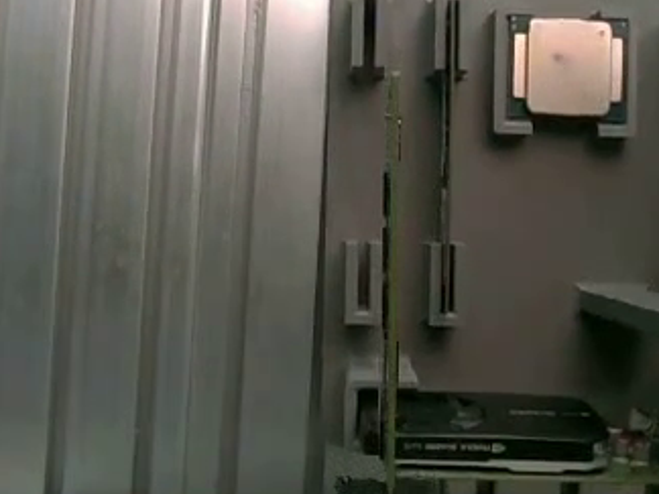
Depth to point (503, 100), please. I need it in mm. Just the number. 353
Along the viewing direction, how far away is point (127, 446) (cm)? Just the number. 37.1
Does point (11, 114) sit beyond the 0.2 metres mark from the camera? yep
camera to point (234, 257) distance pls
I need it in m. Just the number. 0.370
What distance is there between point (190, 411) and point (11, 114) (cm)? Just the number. 15.9
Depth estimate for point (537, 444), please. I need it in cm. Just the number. 29.3
